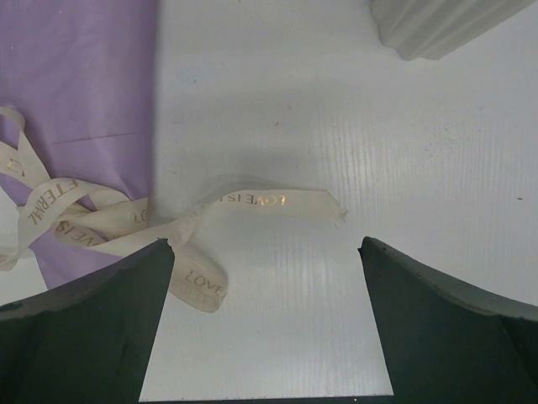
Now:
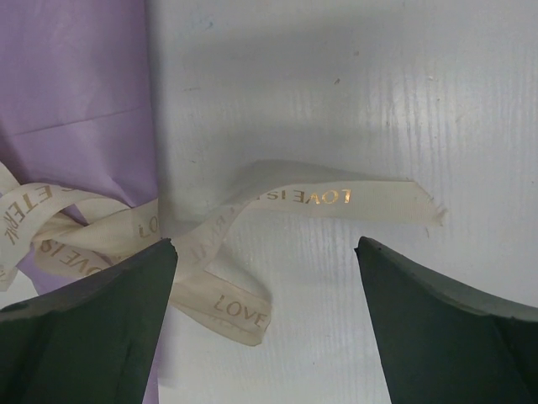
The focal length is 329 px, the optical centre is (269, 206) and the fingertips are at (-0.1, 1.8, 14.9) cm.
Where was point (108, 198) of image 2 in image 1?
[116, 191]
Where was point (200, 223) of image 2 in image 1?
[177, 217]
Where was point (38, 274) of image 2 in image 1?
[51, 249]
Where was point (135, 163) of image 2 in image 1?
[136, 169]
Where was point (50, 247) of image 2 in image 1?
[63, 228]
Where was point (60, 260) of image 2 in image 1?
[72, 237]
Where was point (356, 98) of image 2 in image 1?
[288, 135]
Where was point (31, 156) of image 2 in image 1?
[62, 159]
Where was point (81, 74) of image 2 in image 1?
[107, 107]
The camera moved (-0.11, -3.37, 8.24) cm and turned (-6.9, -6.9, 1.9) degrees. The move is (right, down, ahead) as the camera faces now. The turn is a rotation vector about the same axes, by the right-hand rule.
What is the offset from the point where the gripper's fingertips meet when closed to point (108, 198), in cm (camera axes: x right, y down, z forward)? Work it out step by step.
Match in image 1: (116, 191)
Lens distortion: small
With the camera's turn undone = (116, 191) rotated by (6.9, 6.9, -1.9) degrees = (159, 157)
Parallax in x = 159 - 108 = 51 px
Pixels from centre = 159 - 269 = -110 px
Depth = (focal length × move right - pixels from centre × move ahead) / parallax = (329 × (-0.11) - (-110) × 8.24) / 51 = (-36.19 - (-906.4)) / 51 = 870.21 / 51 = 17.1 cm
Right of the camera = (x - centre x) × depth / focal length = (108 - 269) × 17.1 / 329 = -8.4 cm
Down from the camera = (y - centre y) × depth / focal length = (198 - 206) × 17.1 / 329 = -0.4 cm
From the fingertips = (right, down, depth) - fingertips = (-8.4, -0.4, 17.1) - (-0.1, 1.8, 14.9) = (-8.3, -2.2, 2.2) cm
Is that point where the fingertips would close? no
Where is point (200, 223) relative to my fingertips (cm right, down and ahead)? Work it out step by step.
Match in image 1: (177, 217)
Lens distortion: small
With the camera's turn undone = (177, 217) rotated by (6.9, 6.9, -1.9) degrees = (218, 180)
Parallax in y = 180 - 223 = -43 px
Pixels from centre = 180 - 206 = -26 px
Depth = (focal length × move down - pixels from centre × move ahead) / parallax = (329 × (-3.37) - (-26) × 8.24) / (-43) = (-1108.73 - (-214.24)) / (-43) = -894.49 / (-43) = 20.8 cm
Right of the camera = (x - centre x) × depth / focal length = (200 - 269) × 20.8 / 329 = -4.4 cm
Down from the camera = (y - centre y) × depth / focal length = (223 - 206) × 20.8 / 329 = 1.1 cm
From the fingertips = (right, down, depth) - fingertips = (-4.4, 1.1, 20.8) - (-0.1, 1.8, 14.9) = (-4.3, -0.7, 5.9) cm
Is that point where the fingertips would close? no
